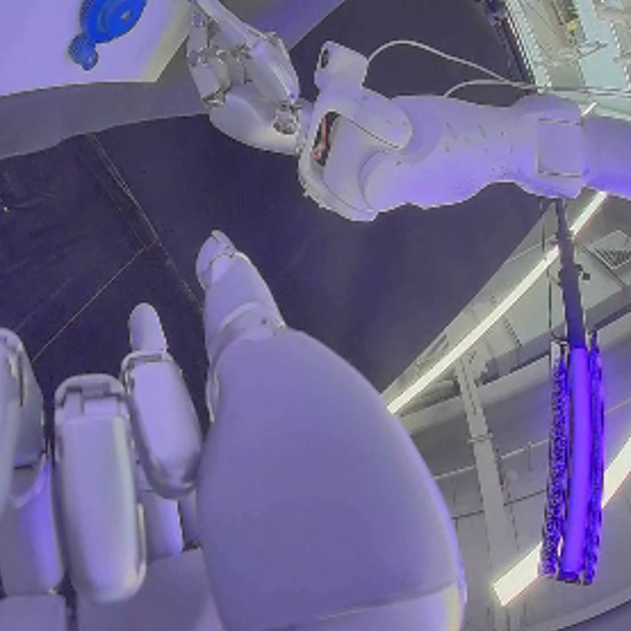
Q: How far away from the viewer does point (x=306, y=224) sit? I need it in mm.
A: 1078mm.
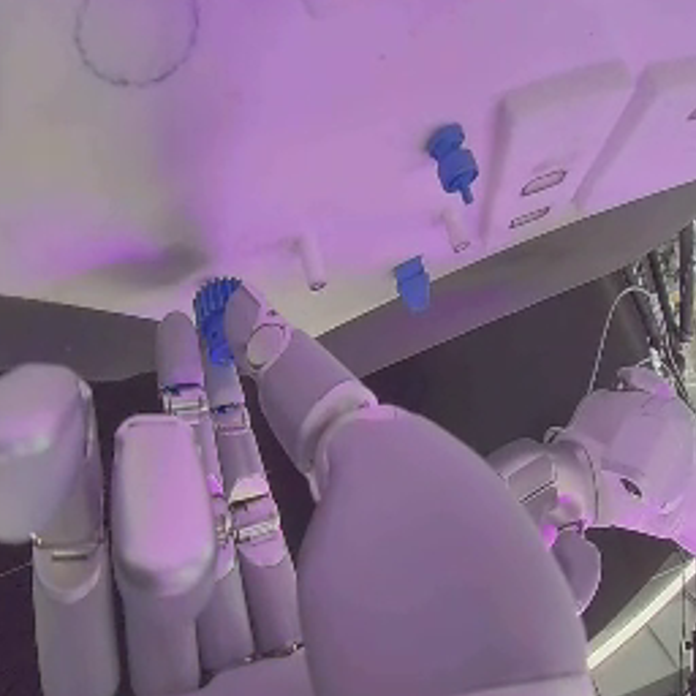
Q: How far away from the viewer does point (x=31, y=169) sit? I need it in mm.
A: 67mm.
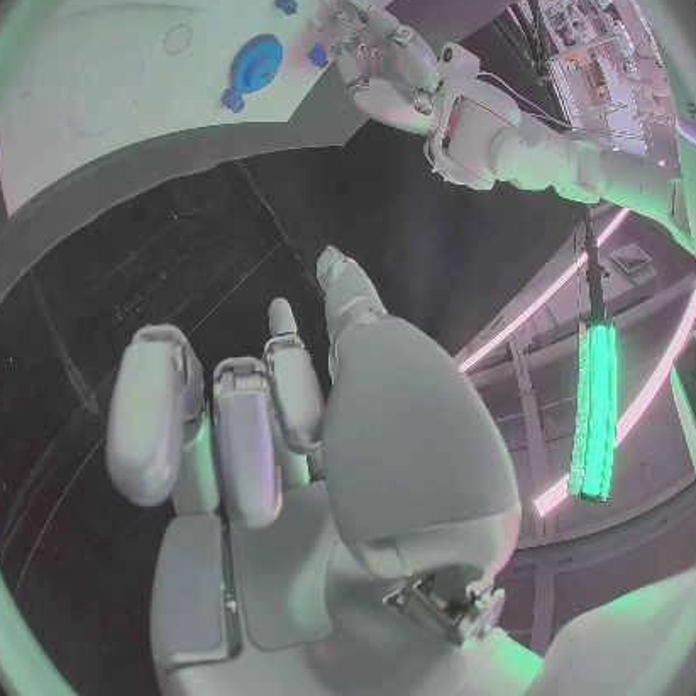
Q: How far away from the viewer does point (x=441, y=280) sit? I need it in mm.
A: 1136mm.
